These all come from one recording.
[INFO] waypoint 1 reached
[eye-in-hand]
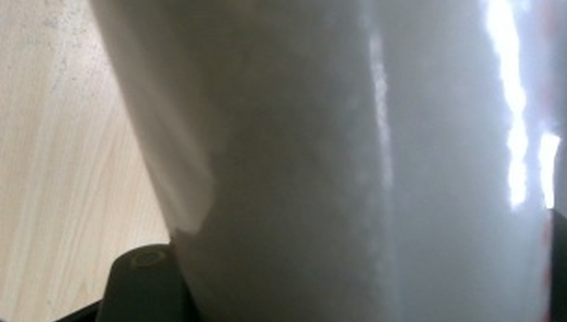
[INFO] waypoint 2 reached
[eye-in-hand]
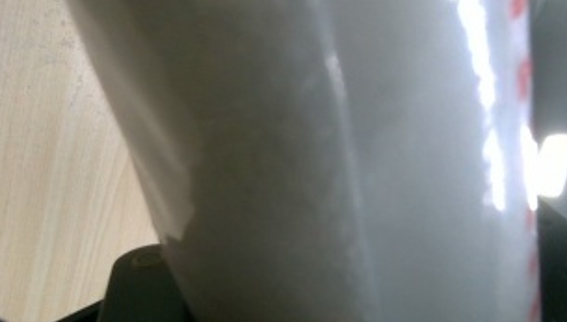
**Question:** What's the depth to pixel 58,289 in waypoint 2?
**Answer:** Maybe 24.9 cm.

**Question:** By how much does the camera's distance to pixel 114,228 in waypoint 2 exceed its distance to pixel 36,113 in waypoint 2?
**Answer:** Around 8.4 cm, I think.

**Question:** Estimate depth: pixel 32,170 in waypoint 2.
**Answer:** The depth is 20.9 cm.

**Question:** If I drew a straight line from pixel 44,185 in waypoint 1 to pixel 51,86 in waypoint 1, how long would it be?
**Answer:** Roughly 5.3 cm in a straight line.

